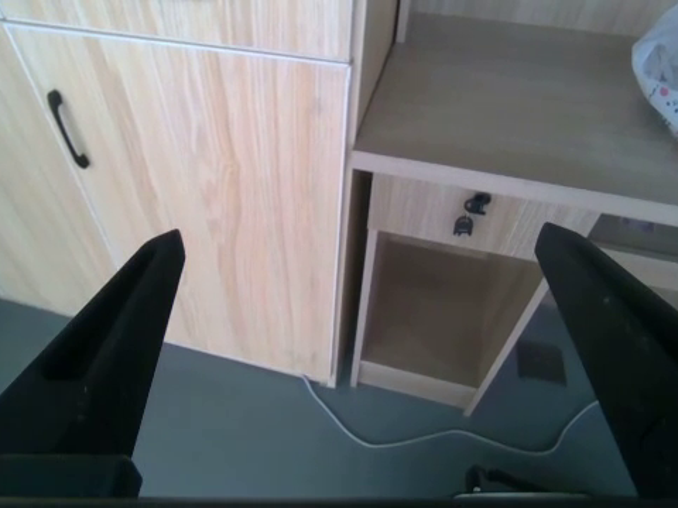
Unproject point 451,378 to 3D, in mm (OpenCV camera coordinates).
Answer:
(245, 277, 1030)

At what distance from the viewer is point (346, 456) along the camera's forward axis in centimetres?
101.4

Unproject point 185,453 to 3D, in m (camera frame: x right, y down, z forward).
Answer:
(-0.338, 0.441, 0.996)

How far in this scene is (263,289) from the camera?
2.787 feet

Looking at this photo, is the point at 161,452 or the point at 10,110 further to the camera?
the point at 161,452

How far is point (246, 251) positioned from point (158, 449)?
0.546 m

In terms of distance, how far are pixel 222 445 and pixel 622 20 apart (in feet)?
3.721

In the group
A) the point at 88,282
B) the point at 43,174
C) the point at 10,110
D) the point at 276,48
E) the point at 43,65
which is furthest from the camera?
the point at 88,282

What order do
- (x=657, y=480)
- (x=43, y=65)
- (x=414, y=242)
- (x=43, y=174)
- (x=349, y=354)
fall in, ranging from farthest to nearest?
(x=414, y=242) → (x=349, y=354) → (x=43, y=174) → (x=43, y=65) → (x=657, y=480)

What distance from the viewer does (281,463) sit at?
0.996 m

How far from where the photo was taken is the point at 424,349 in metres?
1.072

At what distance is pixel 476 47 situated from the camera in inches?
31.45

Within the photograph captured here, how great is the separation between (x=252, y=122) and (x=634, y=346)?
0.561m

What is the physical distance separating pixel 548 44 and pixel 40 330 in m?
1.312

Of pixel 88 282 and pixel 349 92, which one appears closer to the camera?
pixel 349 92

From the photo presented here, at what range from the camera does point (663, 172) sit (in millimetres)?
601

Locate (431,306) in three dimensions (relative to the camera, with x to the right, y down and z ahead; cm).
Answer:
(22.4, 13.1, 114.4)

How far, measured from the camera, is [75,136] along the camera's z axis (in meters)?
0.667

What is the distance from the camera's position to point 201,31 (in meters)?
0.521

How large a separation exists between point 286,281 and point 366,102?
1.111ft

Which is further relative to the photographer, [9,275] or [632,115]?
[9,275]

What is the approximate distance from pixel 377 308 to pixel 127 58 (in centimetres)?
76.6

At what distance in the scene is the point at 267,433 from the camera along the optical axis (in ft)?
3.397
